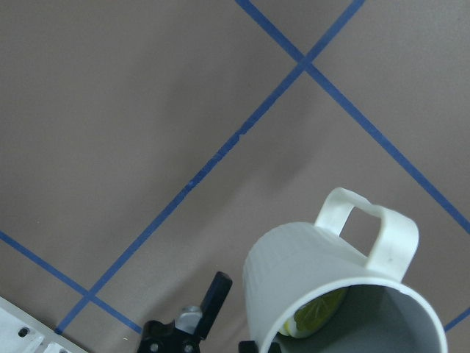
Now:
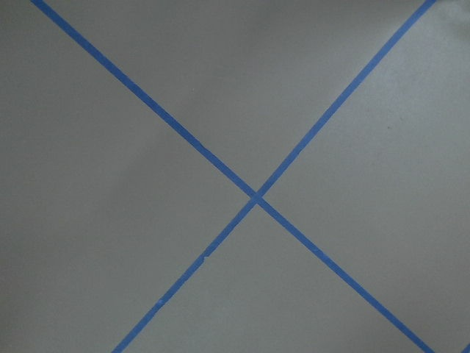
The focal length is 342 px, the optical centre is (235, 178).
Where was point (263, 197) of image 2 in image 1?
[312, 62]
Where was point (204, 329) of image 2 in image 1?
[238, 216]
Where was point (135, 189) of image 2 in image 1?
[159, 49]
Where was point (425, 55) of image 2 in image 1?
out of view
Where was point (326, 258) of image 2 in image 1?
[384, 142]
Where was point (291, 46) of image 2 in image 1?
out of view
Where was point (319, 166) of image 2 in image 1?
[388, 22]
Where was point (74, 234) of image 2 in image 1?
[94, 103]
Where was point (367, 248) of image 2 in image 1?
[437, 132]
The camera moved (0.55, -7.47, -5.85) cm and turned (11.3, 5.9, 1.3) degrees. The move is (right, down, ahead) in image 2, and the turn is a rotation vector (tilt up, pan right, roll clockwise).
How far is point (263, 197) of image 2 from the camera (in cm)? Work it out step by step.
In image 1: (312, 62)
Lens distortion: small
With the camera's turn undone = (312, 62) rotated by (-11.3, -5.9, -1.3) degrees = (271, 133)
Shift in y = 133 - 197 = -64 px
Pixels from centre = 133 - 178 = -45 px
Depth = (focal length * move down - pixels from centre * move ahead) / shift = (342 * (-7.47) - (-45) * (-5.85)) / (-64) = (-2554.74 - 263.25) / (-64) = -2817.99 / (-64) = 44.0 cm
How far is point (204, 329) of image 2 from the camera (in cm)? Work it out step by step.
In image 1: (238, 216)
Lens distortion: small
With the camera's turn undone = (238, 216) rotated by (-11.3, -5.9, -1.3) degrees = (204, 287)
Shift in y = 287 - 329 = -42 px
Pixels from centre = 287 - 178 = 109 px
Depth = (focal length * move down - pixels from centre * move ahead) / shift = (342 * (-7.47) - 109 * (-5.85)) / (-42) = (-2554.74 - (-637.65)) / (-42) = -1917.09 / (-42) = 45.6 cm
